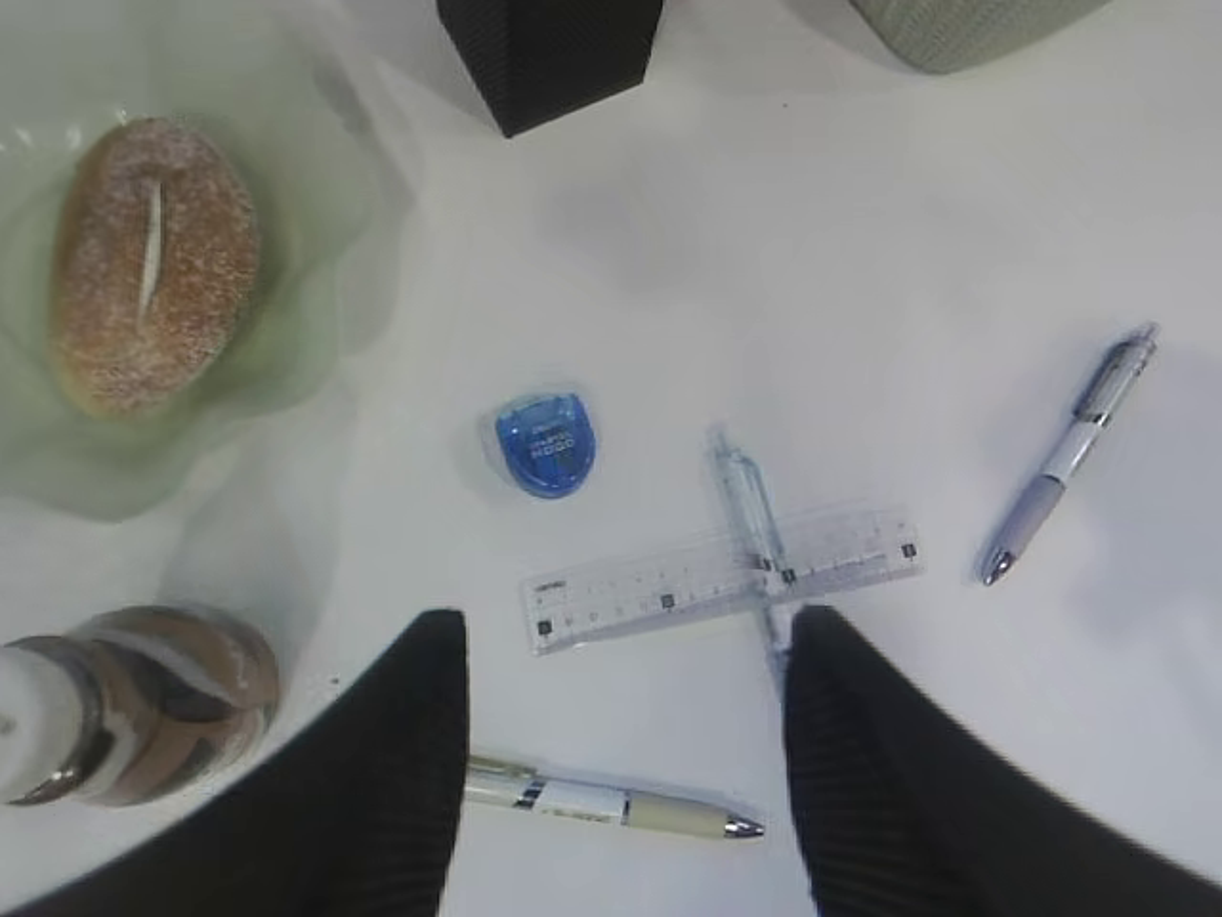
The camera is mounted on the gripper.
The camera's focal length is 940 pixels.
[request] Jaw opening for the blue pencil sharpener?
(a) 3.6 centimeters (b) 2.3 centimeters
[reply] a
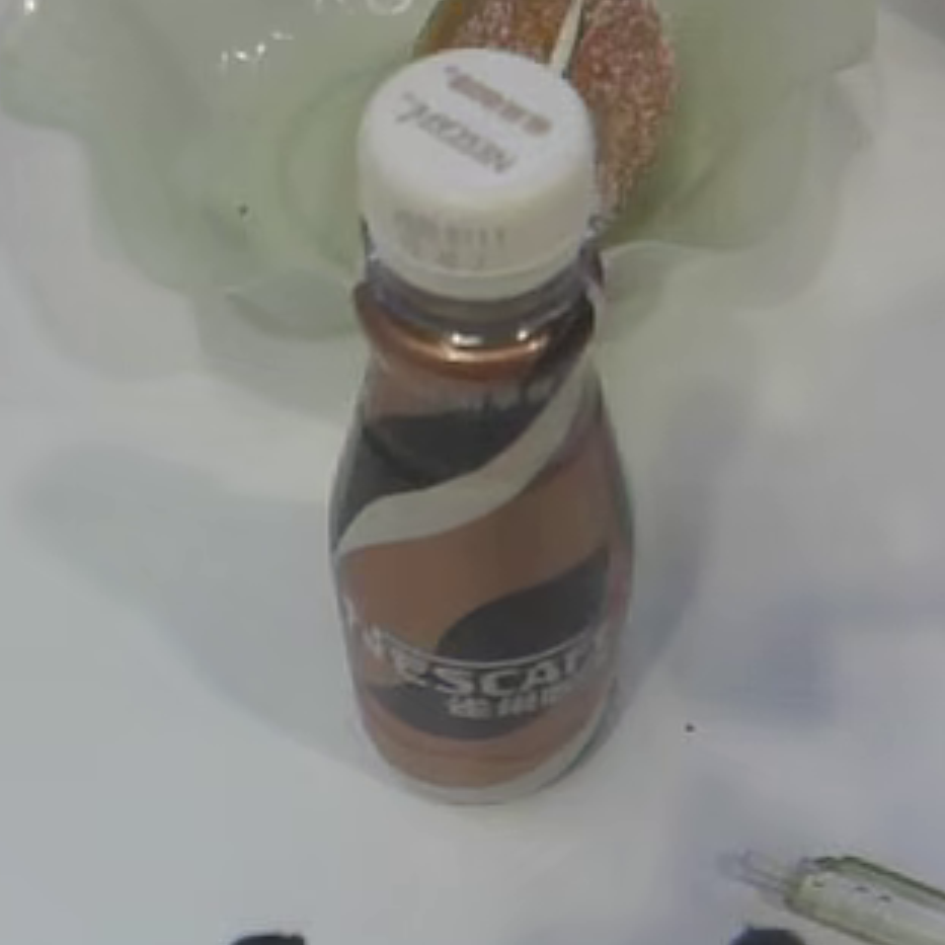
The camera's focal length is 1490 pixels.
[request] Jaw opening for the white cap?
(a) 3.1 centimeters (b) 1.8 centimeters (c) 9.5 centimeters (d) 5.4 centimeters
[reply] a
